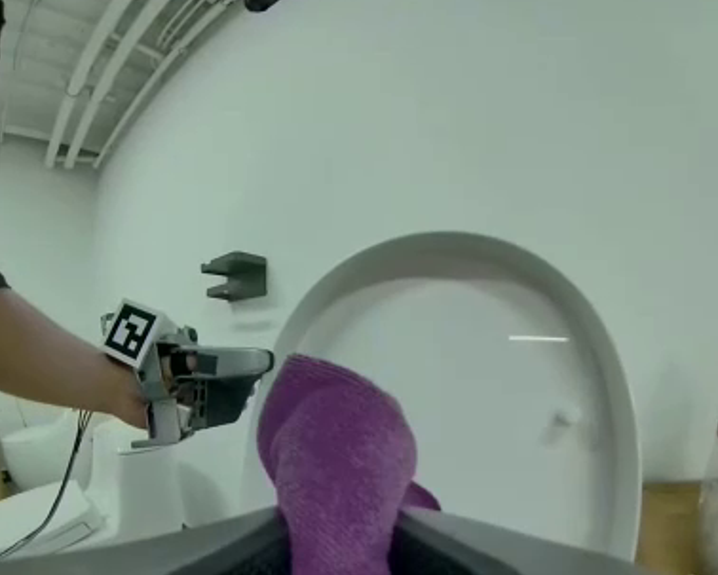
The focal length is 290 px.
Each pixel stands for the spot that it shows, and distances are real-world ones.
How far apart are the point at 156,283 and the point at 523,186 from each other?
123.7cm

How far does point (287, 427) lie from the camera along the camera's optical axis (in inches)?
3.51

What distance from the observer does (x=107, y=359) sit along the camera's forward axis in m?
0.24

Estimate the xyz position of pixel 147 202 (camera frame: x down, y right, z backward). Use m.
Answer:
(-0.457, -0.980, -1.198)

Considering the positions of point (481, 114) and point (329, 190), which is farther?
point (329, 190)

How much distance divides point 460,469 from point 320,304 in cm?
21.8

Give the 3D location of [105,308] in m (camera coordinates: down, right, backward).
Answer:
(0.037, -1.535, -1.407)

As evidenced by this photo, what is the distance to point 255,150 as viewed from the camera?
807 mm

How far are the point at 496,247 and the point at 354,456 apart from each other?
220 mm

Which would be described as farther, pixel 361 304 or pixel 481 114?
pixel 481 114

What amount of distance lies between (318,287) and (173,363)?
0.17 metres

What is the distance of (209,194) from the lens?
0.90 m

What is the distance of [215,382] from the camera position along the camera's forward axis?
0.28 m

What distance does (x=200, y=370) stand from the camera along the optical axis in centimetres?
25.0

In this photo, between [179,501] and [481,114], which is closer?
[481,114]

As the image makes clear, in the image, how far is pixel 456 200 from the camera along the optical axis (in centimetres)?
51.0

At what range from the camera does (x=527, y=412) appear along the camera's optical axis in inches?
8.30
